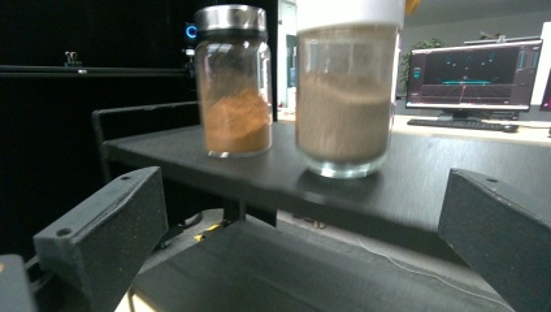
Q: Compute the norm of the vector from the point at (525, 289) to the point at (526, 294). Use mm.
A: Approximately 1 millimeter
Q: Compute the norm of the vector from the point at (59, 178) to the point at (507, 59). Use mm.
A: Approximately 2180 millimeters
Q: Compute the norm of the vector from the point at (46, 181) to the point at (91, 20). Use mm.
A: Approximately 621 millimeters
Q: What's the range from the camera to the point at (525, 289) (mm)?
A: Approximately 65 millimeters
